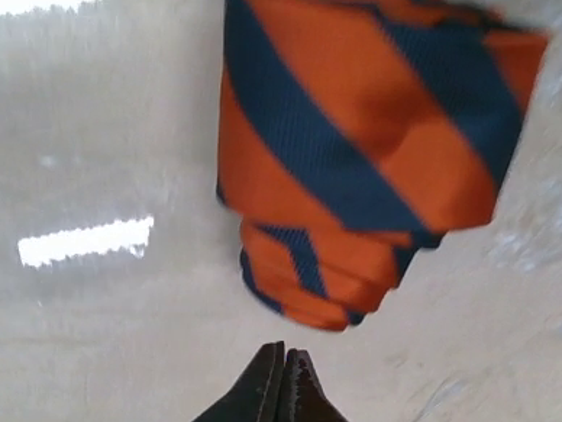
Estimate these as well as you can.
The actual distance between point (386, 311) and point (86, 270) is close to 0.116 m.
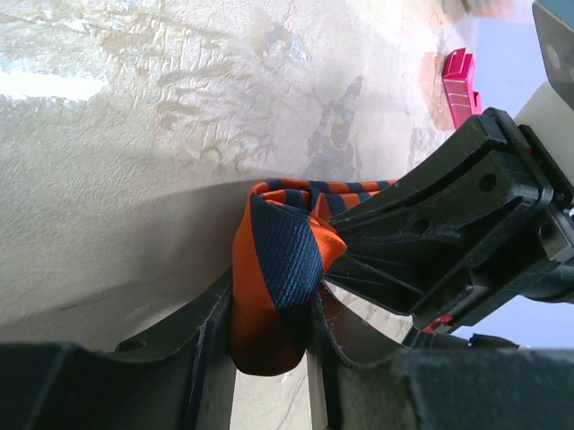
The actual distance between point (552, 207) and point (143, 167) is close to 0.154 m.
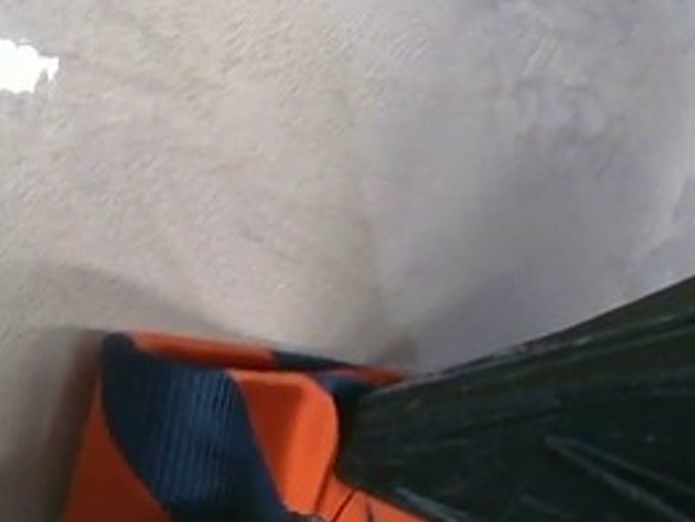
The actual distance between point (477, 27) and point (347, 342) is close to 0.065 m.
